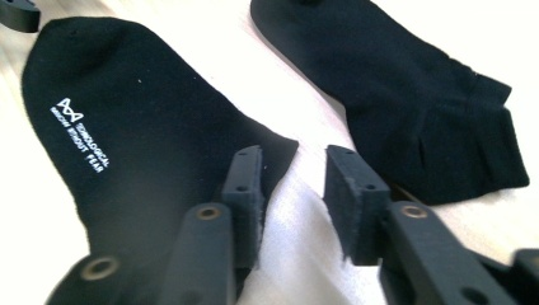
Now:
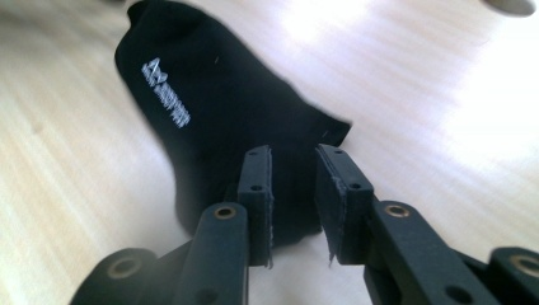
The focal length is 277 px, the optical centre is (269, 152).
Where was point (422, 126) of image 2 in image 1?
out of view
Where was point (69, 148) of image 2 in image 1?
[247, 97]
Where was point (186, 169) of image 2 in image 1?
[370, 124]
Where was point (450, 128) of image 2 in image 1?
out of view
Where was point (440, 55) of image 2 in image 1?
out of view
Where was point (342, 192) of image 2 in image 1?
on the gripper
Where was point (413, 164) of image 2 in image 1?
out of view
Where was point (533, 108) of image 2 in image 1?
out of view
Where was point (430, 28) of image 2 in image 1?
out of view
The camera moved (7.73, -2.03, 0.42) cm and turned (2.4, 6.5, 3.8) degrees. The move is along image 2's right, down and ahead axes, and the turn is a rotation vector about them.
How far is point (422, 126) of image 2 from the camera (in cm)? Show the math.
Match in image 1: out of view, so can't triangulate
Estimated depth ≈ 17.1 cm
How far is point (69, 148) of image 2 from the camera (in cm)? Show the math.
Match in image 1: (247, 97)
Lens distortion: small
Without the rotation = (247, 97) rotated by (-2.4, -6.5, -3.8) degrees = (212, 111)
Disparity in x = 212 - 69 = 143 px
Pixels from centre = 212 - 269 = -57 px
Depth = (focal length × move right - pixels from centre × move ahead) / disparity = (277 × 7.73 - (-57) × 0.42) / 143 = (2141.21 - (-23.94)) / 143 = 2165.15 / 143 = 15.1 cm
